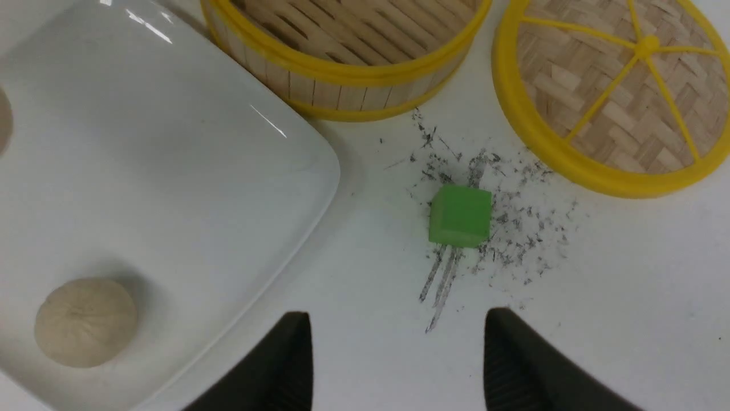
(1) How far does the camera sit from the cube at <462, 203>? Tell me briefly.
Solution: In camera coordinates, the cube at <462, 203> has a depth of 359 mm.
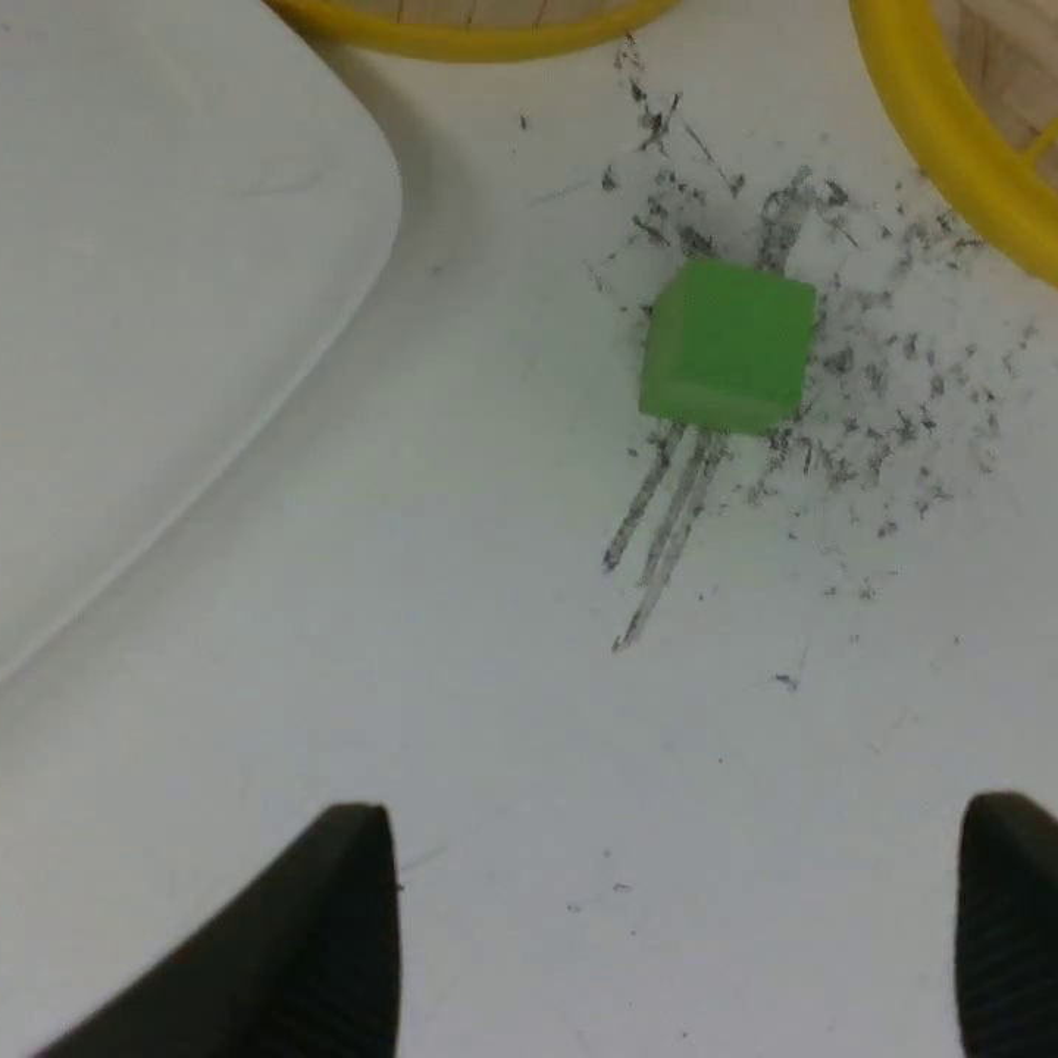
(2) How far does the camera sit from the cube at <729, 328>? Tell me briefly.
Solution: In camera coordinates, the cube at <729, 328> has a depth of 339 mm.
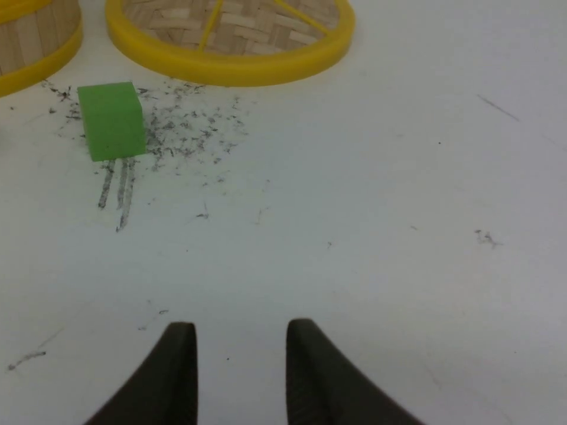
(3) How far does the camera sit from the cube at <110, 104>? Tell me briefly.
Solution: In camera coordinates, the cube at <110, 104> has a depth of 327 mm.
